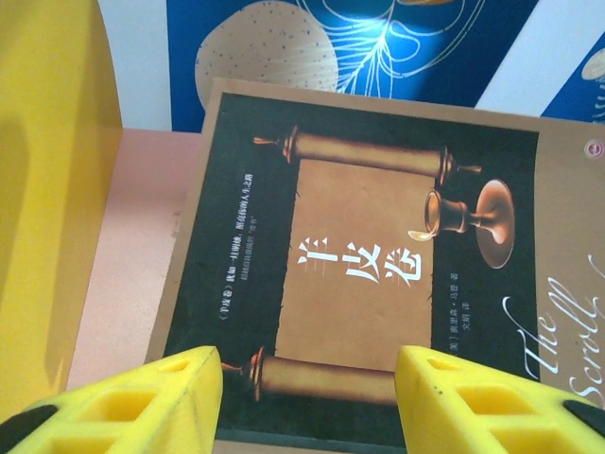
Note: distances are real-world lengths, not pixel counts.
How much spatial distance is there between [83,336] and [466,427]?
0.151 metres

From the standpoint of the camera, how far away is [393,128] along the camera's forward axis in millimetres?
171

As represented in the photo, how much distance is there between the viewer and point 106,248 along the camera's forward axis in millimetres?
182

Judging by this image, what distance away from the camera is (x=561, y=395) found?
6.5 centimetres

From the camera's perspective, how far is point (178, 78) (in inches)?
16.45

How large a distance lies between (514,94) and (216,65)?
0.416 m

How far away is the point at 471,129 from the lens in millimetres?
171

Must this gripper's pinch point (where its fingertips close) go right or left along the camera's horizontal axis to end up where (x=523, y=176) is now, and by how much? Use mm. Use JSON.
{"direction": "right", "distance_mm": 99}

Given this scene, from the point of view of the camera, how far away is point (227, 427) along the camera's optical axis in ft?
0.447

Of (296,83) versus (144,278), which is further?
(296,83)

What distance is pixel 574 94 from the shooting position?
55.0 centimetres

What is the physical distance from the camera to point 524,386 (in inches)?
2.71

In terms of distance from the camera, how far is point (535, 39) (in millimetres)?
469

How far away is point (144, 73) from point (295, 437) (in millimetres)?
404

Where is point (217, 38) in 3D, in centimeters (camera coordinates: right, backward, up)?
(-9.1, -39.4, 20.1)

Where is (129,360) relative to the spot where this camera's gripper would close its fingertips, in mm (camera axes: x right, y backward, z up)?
(-72, -56, -20)

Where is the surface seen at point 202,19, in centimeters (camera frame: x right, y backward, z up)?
(-10.3, -37.8, 21.2)

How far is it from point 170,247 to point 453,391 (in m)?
0.157

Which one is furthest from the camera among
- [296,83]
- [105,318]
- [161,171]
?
[296,83]

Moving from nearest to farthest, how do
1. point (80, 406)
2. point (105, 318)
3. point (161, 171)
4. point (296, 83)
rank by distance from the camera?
1. point (80, 406)
2. point (105, 318)
3. point (161, 171)
4. point (296, 83)

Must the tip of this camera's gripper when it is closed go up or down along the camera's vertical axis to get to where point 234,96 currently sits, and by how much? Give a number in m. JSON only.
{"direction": "up", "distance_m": 0.094}

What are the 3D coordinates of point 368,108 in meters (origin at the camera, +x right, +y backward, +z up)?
(0.030, -0.172, 0.055)

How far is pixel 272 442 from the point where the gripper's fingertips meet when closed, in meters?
0.064

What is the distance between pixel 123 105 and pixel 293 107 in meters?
0.341

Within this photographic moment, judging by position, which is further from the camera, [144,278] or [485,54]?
[485,54]

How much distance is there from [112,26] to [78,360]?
35.0 cm
